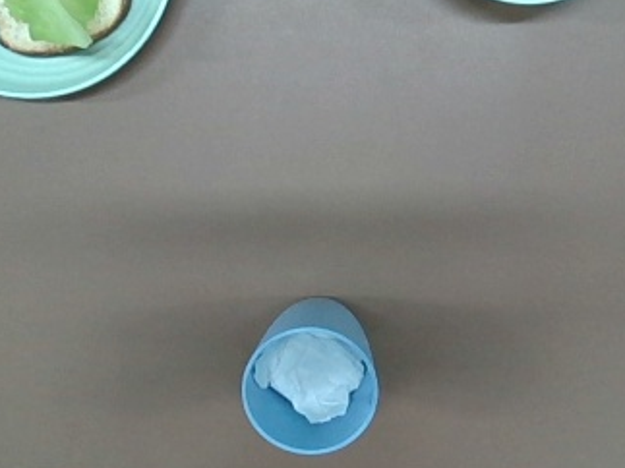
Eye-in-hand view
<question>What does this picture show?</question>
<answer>It shows a plain grey-brown surface with a blue cup that has something white and crumpled inside, a mint green plate with bread and a green leaf at the top left, and the edge of another mint green item at the top right.</answer>
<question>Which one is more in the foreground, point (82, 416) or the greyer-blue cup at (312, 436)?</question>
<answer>The greyer-blue cup at (312, 436)</answer>
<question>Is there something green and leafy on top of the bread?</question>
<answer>Yes, a light green leaf that looks like lettuce is lying on the bread.</answer>
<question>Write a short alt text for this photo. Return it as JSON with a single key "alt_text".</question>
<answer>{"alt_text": "A blue cup holding a crumpled white item on a grey-brown surface, with a mint green plate of bread and a green leaf at the upper left"}</answer>
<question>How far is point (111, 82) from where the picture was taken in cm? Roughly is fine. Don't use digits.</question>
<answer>Fifty-one centimetres</answer>
